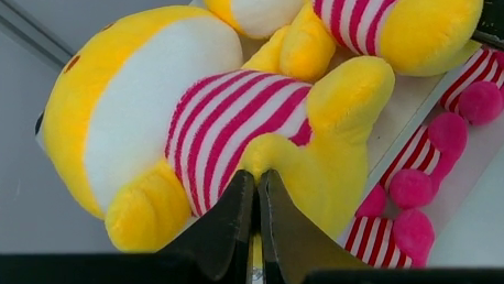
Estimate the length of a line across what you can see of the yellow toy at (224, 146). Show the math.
Real size ~ 15.8 cm
Edge pixels: (50, 97), (363, 186)
Size in the image = sqrt((363 - 50)**2 + (186 - 97)**2) = 325 px
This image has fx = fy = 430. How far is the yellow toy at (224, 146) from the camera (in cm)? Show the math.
Depth = focal length * real size / size in the image = 430 * 15.8 / 325 = 20.9 cm
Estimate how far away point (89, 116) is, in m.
0.199
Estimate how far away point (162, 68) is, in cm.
21.1
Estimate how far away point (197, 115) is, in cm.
19.1
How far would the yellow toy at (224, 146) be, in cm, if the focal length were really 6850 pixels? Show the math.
Depth = focal length * real size / size in the image = 6850 * 15.8 / 325 = 333.0 cm
